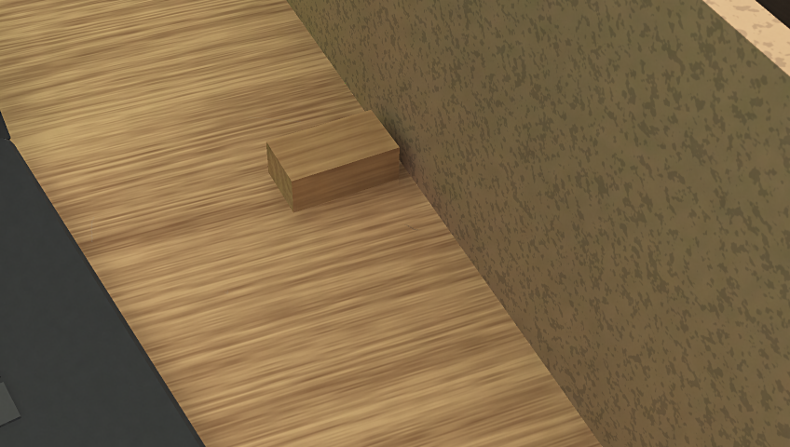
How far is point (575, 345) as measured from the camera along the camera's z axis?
0.377 meters

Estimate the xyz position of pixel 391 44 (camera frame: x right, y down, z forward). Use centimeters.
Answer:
(-0.1, -6.8, 44.9)

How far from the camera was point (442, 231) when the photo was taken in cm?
45.0

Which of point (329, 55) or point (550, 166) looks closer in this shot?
point (550, 166)

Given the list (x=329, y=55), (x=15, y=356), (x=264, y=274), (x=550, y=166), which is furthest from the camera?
(x=329, y=55)

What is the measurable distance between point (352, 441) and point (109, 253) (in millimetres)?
125

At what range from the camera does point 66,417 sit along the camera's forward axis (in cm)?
37.1

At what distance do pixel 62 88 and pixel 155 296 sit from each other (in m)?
0.133

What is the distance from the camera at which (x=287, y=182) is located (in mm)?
451

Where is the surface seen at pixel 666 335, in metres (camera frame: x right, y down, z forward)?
(0.074, 0.031, 0.322)

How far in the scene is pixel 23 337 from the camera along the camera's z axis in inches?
15.53

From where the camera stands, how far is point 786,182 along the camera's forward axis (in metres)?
0.255

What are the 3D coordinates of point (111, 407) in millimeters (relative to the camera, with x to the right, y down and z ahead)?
(-90, 59, 375)

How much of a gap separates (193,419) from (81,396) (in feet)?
0.120

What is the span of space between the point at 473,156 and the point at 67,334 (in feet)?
0.495

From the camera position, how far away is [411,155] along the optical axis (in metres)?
0.465

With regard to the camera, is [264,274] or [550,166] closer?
[550,166]

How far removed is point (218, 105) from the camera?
50.3cm

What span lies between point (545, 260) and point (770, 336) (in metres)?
0.111

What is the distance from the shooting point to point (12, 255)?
0.421m

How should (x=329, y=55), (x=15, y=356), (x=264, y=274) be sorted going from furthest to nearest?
(x=329, y=55) > (x=264, y=274) > (x=15, y=356)

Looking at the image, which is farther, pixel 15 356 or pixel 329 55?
pixel 329 55
